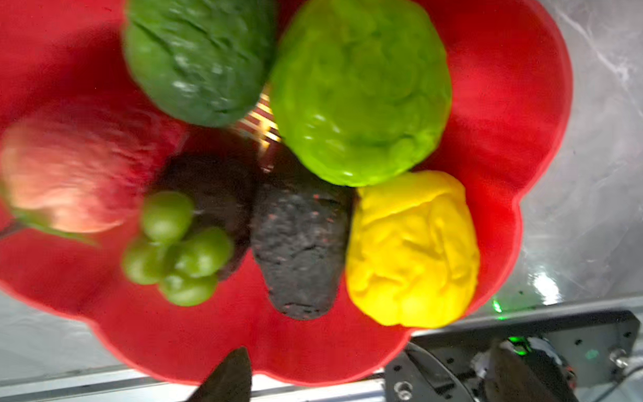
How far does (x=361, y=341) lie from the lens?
208 millimetres

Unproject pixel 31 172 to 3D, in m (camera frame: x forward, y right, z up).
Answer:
(0.129, -0.095, 0.010)

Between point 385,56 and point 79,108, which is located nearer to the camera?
point 385,56

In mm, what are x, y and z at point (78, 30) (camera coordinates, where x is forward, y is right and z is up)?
(152, -99, 67)

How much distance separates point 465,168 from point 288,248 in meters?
0.095

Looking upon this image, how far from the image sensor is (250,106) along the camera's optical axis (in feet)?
0.470

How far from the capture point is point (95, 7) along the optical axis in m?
0.147

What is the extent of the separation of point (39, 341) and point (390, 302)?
24.9 cm

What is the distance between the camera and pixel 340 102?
112mm

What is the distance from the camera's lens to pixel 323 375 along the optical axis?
0.692 feet

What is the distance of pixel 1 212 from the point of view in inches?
6.62

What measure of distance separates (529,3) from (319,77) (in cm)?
7.8

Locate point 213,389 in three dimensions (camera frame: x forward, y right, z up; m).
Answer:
(0.081, -0.022, -0.037)

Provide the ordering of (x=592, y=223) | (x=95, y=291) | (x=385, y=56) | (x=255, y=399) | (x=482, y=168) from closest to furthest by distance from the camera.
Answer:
(x=385, y=56) < (x=482, y=168) < (x=95, y=291) < (x=592, y=223) < (x=255, y=399)

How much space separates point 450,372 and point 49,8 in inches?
11.99

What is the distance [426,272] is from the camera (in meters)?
0.140

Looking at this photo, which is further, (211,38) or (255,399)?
(255,399)

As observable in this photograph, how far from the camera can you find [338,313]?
0.712 feet

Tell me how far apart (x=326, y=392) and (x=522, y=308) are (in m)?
0.161

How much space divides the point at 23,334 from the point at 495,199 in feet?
0.997

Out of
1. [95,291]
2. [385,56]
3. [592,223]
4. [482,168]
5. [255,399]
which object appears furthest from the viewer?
[255,399]

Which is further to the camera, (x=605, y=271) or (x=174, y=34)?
(x=605, y=271)

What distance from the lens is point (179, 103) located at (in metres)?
0.131
